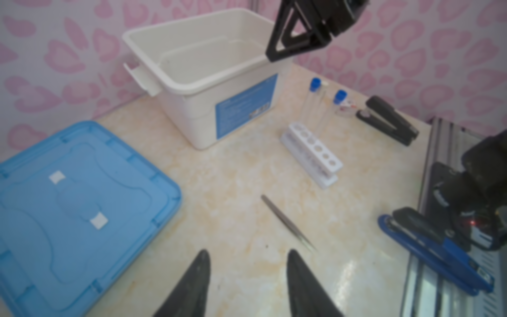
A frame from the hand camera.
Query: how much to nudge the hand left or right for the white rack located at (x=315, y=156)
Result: Best guess: 14.9 cm right.
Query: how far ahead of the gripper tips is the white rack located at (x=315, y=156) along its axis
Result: Roughly 27.0 cm ahead of the tips.
